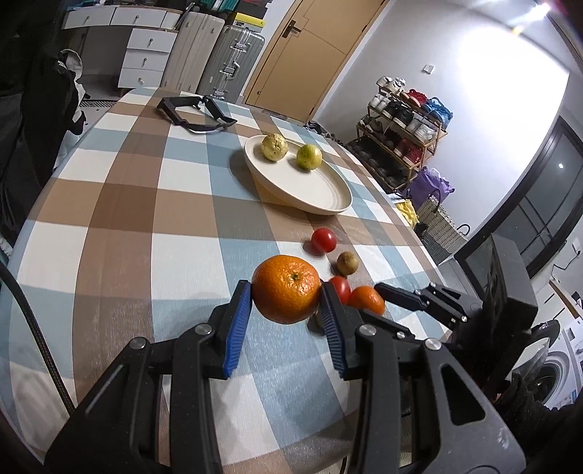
How far off is the shoe rack located at (x=405, y=124) from point (x=339, y=130)? Roughly is fine.
104 centimetres

Is distance camera to the shoe rack located at (x=405, y=124) smaller than 70 centimetres? Reply YES or NO.
NO

Find the distance between point (x=105, y=306) and point (x=292, y=294). Roughly is fine.
14 centimetres

Is the camera closer to point (x=446, y=272) than to point (x=292, y=294)? Reply YES or NO.
NO

Depth-wise, which is further back, point (x=434, y=80) or point (x=131, y=305)?
point (x=434, y=80)

Compute the depth of point (x=105, y=306) in camera coordinates. Roughly is fine.
12 centimetres

Can you tell me whether point (x=110, y=144) or point (x=339, y=130) is closer to the camera?
point (x=110, y=144)

